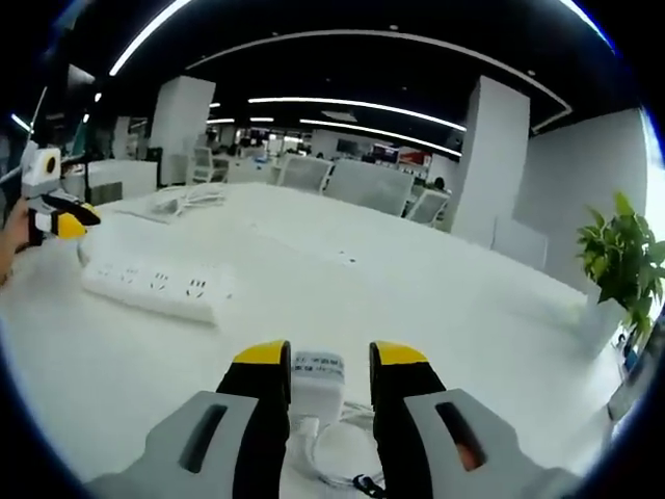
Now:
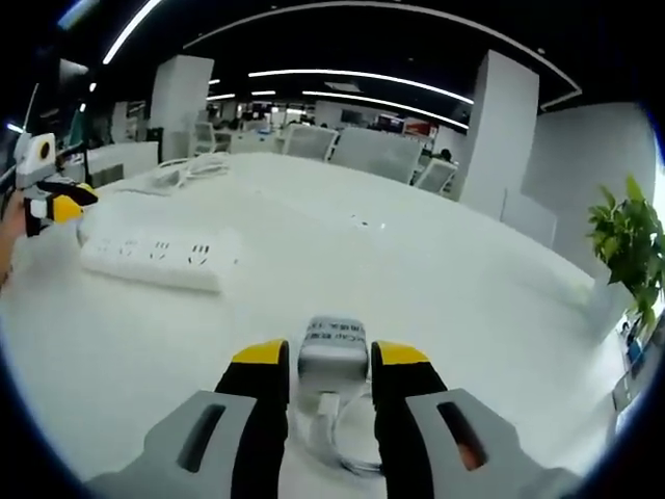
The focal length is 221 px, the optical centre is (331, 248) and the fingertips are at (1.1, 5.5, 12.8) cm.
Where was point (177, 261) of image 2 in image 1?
[175, 293]
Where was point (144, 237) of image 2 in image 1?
[145, 267]
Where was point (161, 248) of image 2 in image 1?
[161, 280]
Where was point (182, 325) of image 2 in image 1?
[180, 352]
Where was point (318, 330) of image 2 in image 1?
[300, 363]
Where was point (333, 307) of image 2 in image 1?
[317, 340]
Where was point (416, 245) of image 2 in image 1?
[402, 280]
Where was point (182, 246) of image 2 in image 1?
[180, 280]
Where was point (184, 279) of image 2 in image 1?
[182, 309]
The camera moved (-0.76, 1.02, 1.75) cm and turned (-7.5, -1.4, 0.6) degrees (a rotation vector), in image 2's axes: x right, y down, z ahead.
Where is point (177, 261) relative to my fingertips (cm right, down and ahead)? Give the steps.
Same point in image 1: (175, 293)
Lens distortion: too large to triangulate
Estimated depth ≈ 16.6 cm
Right of the camera ≈ -14.1 cm
Down from the camera ≈ 1.2 cm
Offset = (right, down, depth) − fingertips = (-14.1, 1.2, 16.6) − (1.1, 5.5, 12.8) = (-15.2, -4.3, 3.8) cm
Between the fingers? no
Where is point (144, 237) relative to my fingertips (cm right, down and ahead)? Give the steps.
Same point in image 1: (145, 267)
Lens distortion: too large to triangulate
Estimated depth ≈ 17.3 cm
Right of the camera ≈ -19.9 cm
Down from the camera ≈ -1.2 cm
Offset = (right, down, depth) − fingertips = (-19.9, -1.2, 17.3) − (1.1, 5.5, 12.8) = (-21.0, -6.7, 4.5) cm
Between the fingers? no
